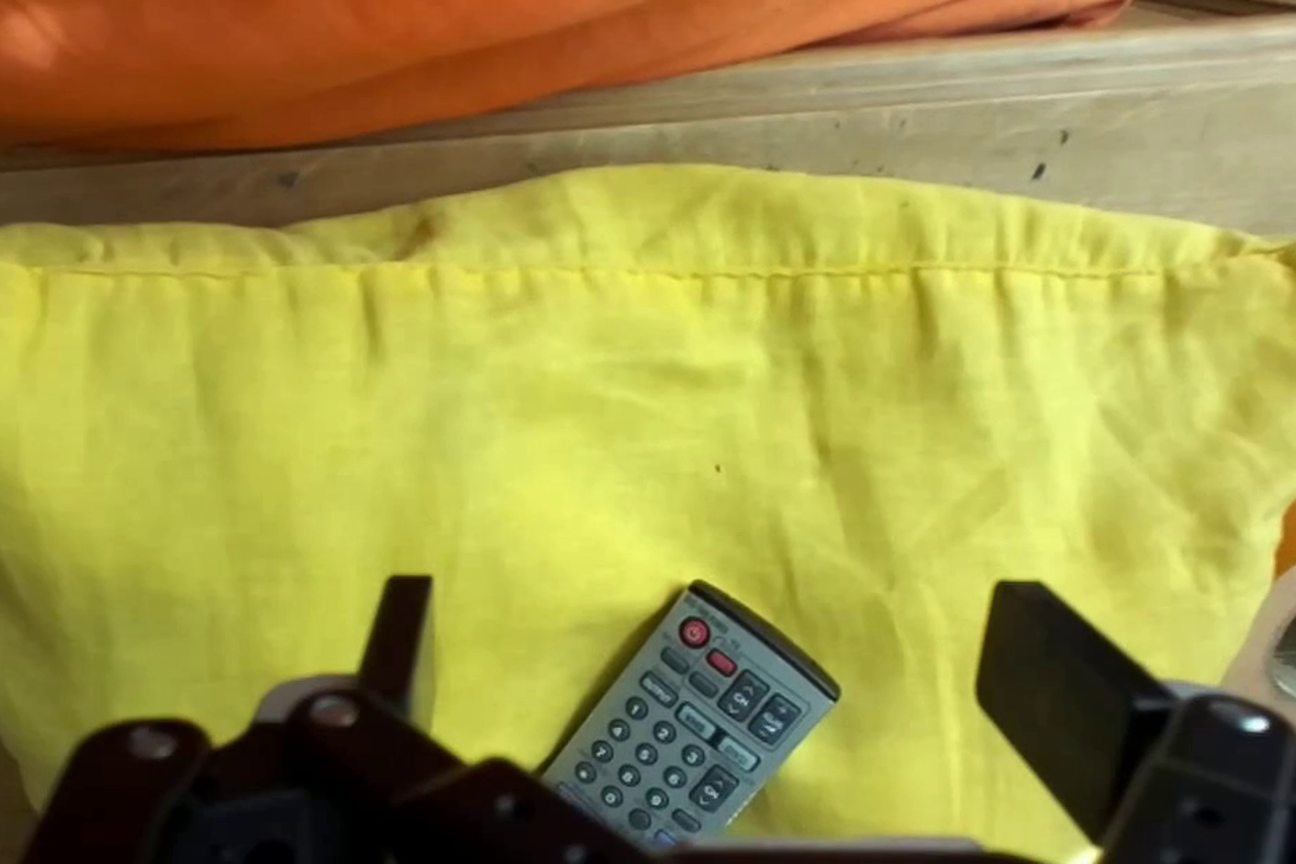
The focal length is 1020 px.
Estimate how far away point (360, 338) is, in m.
0.256
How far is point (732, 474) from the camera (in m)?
0.313
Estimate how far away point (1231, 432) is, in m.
0.319
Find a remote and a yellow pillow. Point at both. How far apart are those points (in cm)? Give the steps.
Remote: at (717, 699), depth ≈ 28.6 cm
Yellow pillow: at (846, 393), depth ≈ 31.5 cm
Difference in the image plane ≈ 10.0 cm
Depth difference = 31.5 - 28.6 = 2.9 cm
Total distance = √(difference in the image plane² + depth difference²) = √(10.0² + 2.9²) = 10.4 cm
